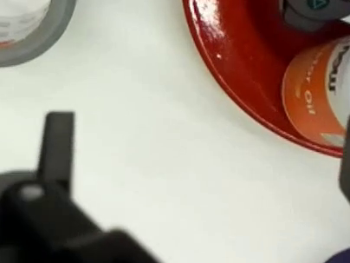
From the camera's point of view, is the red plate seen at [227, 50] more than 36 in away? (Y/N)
N.

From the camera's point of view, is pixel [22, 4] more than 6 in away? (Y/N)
Y.

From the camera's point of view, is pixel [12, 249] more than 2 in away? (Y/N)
Y.

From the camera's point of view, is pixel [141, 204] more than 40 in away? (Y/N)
N.

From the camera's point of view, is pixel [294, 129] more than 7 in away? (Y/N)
Y.

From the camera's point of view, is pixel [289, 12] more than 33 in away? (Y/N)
N.

